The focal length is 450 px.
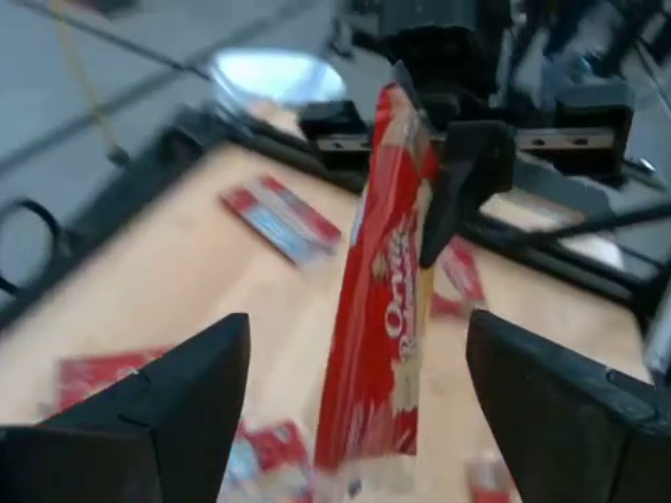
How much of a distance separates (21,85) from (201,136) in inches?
78.94

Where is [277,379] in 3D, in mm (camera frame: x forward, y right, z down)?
(479, -62, 136)

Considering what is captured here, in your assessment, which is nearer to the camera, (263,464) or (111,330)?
(263,464)

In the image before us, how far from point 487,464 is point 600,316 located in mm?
358

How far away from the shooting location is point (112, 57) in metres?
2.515

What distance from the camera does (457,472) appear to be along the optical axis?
0.457 meters

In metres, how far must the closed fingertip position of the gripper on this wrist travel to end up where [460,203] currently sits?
0.148

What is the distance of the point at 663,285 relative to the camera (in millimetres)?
683

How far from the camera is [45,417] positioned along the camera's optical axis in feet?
1.280

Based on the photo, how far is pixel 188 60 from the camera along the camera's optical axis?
2.713 meters

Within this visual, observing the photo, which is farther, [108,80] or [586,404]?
[108,80]

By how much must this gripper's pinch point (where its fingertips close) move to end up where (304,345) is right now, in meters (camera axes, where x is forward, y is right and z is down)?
(0.407, -0.043, 0.088)

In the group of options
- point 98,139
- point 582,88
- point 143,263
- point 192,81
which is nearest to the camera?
point 582,88

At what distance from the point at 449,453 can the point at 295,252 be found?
30.5 cm

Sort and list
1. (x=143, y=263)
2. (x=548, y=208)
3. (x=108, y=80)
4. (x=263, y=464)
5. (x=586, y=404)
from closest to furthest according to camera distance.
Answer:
(x=586, y=404) < (x=263, y=464) < (x=143, y=263) < (x=548, y=208) < (x=108, y=80)

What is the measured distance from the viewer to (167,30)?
2946 millimetres

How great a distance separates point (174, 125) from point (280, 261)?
29.2 centimetres

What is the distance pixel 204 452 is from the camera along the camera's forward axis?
75 millimetres

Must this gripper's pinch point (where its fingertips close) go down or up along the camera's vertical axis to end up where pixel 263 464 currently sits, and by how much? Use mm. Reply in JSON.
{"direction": "down", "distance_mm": 172}

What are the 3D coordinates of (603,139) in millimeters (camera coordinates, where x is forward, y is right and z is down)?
(231, 135, -57)

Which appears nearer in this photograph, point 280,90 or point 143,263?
point 143,263

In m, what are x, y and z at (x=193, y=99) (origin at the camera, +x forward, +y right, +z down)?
(2.432, -0.769, -0.820)

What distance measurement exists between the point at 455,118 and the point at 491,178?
0.039m

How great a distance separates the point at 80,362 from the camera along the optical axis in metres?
0.421

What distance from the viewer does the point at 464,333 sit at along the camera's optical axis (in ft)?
1.954

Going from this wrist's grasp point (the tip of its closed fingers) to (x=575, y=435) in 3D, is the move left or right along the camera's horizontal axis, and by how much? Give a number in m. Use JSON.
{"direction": "right", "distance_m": 0.030}

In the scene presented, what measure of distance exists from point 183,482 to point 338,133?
24.9 cm
